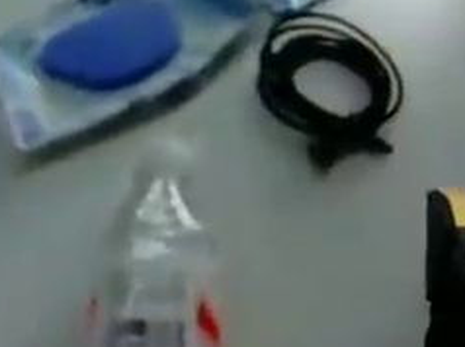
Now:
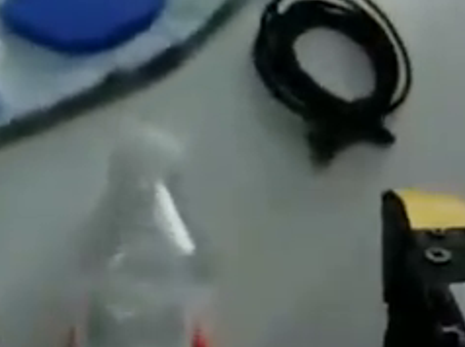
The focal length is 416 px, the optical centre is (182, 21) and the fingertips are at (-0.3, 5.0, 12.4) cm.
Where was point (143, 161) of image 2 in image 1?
[159, 165]
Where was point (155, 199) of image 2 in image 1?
[165, 190]
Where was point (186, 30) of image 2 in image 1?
[196, 66]
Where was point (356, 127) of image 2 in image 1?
[354, 139]
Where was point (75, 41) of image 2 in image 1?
[101, 79]
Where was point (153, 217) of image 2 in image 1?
[162, 203]
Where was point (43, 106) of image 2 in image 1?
[75, 130]
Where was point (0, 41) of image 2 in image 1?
[38, 81]
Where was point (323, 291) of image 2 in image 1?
[328, 283]
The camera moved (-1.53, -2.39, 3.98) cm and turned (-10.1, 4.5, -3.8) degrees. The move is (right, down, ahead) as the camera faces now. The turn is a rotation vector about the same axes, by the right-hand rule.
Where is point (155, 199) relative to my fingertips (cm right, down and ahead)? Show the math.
Same point in image 1: (165, 190)
Lens distortion: significant, but it mostly cancels in the depth
With the camera's turn undone = (165, 190) rotated by (10.1, -4.5, 3.8) degrees = (125, 108)
Shift in y = 108 - 199 = -91 px
Pixels from centre = 108 - 21 = 87 px
Depth = (focal length · move down - pixels from centre · move ahead) / shift = (416 · (-2.39) - 87 · 3.98) / (-91) = (-994.24 - 346.26) / (-91) = -1340.5 / (-91) = 14.7 cm
Right of the camera ≈ -1.0 cm
Down from the camera ≈ 6.8 cm
From the fingertips = (right, down, depth) - fingertips = (-1.0, 6.8, 14.7) - (-0.3, 5.0, 12.4) = (-0.7, 1.8, 2.3) cm
Would closing now pinch that exact spot? no
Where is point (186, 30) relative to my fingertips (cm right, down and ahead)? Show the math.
Same point in image 1: (196, 66)
Lens distortion: small
With the camera's turn undone = (196, 66) rotated by (10.1, -4.5, 3.8) degrees = (163, -8)
Shift in y = -8 - 30 = -38 px
Pixels from centre = -8 - 21 = -29 px
Depth = (focal length · move down - pixels from centre · move ahead) / shift = (416 · (-2.39) - (-29) · 3.98) / (-38) = (-994.24 - (-115.42)) / (-38) = -878.82 / (-38) = 23.1 cm
Right of the camera = (x - centre x) · depth / focal length = (186 - 182) · 23.1 / 416 = 0.2 cm
Down from the camera = (y - centre y) · depth / focal length = (30 - 21) · 23.1 / 416 = 0.5 cm
From the fingertips = (right, down, depth) - fingertips = (0.2, 0.5, 23.1) - (-0.3, 5.0, 12.4) = (0.5, -4.5, 10.7) cm
Would closing now pinch that exact spot? no
